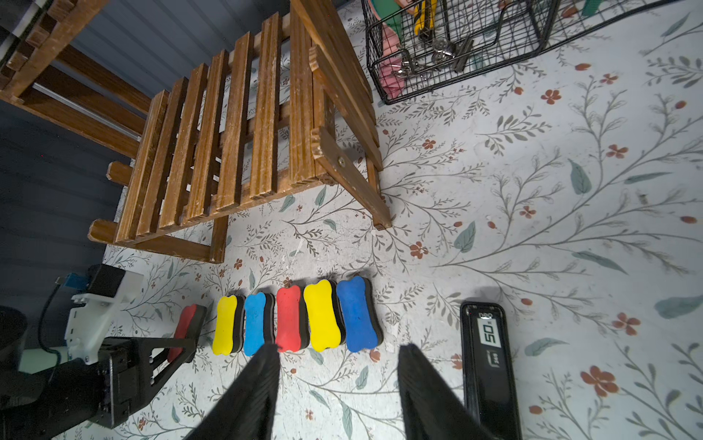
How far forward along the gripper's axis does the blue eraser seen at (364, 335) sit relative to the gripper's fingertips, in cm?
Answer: 11.6 cm
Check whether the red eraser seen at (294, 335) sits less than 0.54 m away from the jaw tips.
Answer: yes
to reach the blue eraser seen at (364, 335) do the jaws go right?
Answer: yes
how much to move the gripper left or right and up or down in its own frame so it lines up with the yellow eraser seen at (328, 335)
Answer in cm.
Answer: left: 1.5 cm; down: 14.8 cm
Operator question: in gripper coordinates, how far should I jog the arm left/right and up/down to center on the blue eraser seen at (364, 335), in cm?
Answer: right: 2.4 cm; down: 13.1 cm
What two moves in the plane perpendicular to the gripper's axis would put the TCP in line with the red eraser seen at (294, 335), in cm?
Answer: left: 5.7 cm; down: 16.3 cm
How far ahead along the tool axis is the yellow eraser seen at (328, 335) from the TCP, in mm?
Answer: 129 mm
